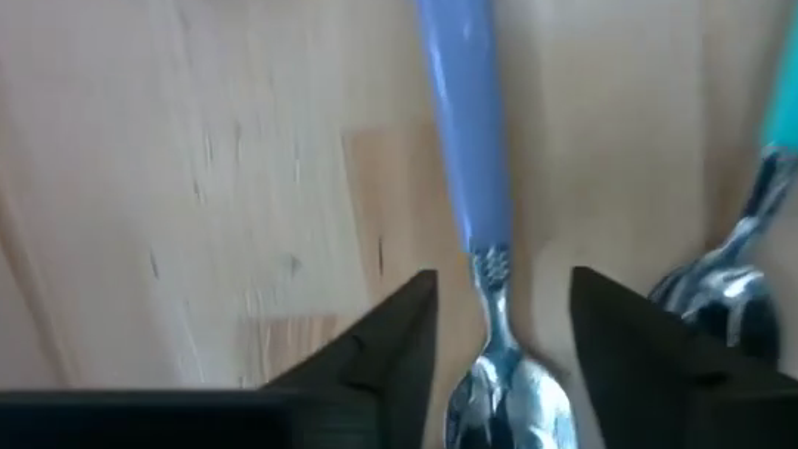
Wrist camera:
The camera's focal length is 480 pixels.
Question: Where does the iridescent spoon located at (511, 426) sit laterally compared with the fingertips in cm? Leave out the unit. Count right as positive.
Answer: +0.3

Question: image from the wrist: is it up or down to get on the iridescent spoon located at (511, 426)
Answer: down

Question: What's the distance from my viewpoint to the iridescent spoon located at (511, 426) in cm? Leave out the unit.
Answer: 12.2

